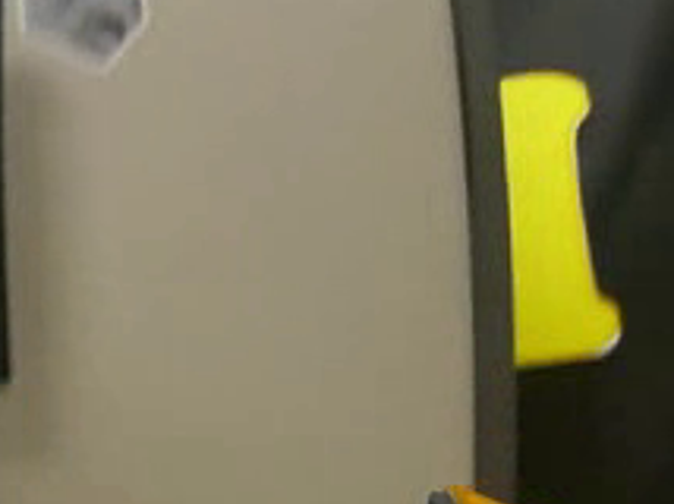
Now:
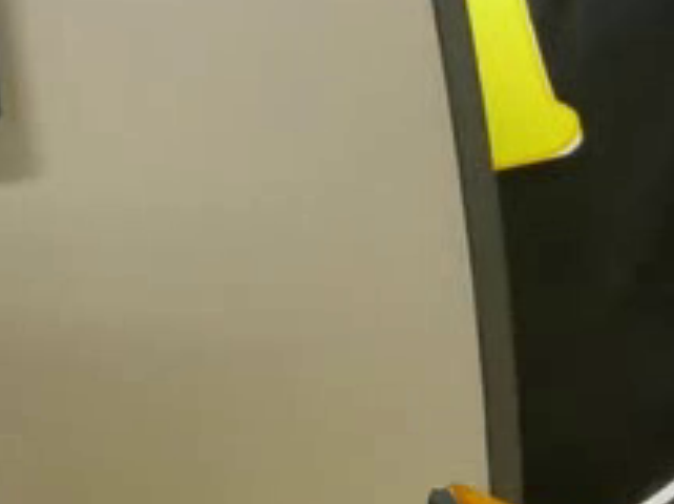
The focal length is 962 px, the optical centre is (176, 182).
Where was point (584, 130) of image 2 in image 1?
[622, 328]
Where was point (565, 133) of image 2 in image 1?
[603, 331]
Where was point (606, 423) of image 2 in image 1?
out of view
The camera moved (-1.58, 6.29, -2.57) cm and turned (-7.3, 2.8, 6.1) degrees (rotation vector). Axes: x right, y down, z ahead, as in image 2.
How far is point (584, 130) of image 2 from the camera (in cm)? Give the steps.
In image 1: (622, 328)
Lens distortion: too large to triangulate
Estimated depth ≈ 85.5 cm
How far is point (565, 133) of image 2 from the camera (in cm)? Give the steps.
In image 1: (603, 331)
Lens distortion: too large to triangulate
Estimated depth ≈ 85.5 cm
